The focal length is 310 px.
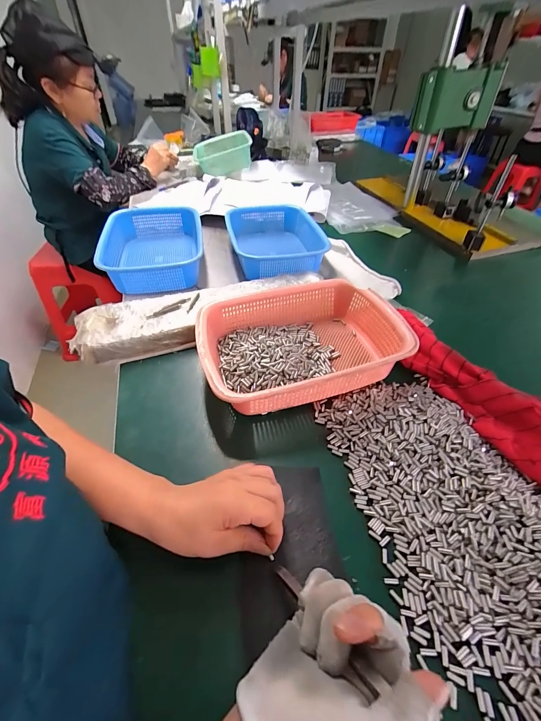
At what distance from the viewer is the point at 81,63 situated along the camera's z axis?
847 millimetres

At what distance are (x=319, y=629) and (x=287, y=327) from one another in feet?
1.37

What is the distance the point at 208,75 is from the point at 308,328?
1311 mm

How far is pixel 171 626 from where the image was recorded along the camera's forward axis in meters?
0.27

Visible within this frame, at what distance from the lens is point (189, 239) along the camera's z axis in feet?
2.58

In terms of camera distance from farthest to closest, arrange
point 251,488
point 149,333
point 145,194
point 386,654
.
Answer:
point 145,194 > point 149,333 > point 251,488 > point 386,654

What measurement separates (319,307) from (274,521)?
379 millimetres

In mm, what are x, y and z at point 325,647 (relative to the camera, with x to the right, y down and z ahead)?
(37, 192, 205)

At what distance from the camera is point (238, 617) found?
0.27m

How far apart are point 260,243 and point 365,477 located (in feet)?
2.15

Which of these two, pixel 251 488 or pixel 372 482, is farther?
pixel 372 482

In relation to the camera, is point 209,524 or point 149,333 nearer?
point 209,524

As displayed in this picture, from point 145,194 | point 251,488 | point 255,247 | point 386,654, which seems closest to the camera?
point 386,654

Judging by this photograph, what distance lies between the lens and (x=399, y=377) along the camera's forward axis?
49.7cm

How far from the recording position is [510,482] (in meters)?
0.34

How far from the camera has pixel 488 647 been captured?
26.0cm

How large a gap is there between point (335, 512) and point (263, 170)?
3.949ft

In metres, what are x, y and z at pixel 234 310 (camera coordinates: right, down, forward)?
(-0.060, -0.084, 0.514)

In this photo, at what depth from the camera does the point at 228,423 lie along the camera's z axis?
1.398 ft

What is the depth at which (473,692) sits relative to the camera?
0.24 meters

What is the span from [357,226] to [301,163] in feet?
1.82

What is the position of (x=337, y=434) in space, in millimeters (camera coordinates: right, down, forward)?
(89, 98, 406)
